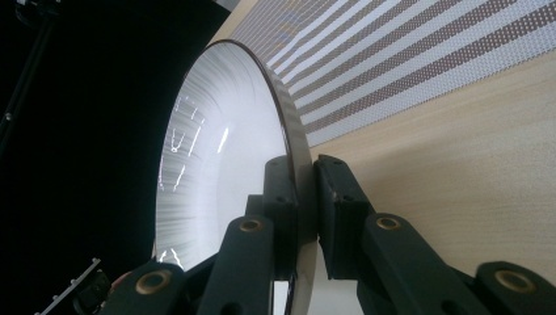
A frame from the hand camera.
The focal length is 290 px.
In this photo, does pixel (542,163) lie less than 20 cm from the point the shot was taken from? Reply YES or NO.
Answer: YES
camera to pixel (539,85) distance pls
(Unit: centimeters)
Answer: 14.4 cm
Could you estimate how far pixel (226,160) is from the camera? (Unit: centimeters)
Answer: 20.7 cm
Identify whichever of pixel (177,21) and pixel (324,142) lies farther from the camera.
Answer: pixel (177,21)
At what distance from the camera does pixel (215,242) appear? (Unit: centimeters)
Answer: 21.2 cm
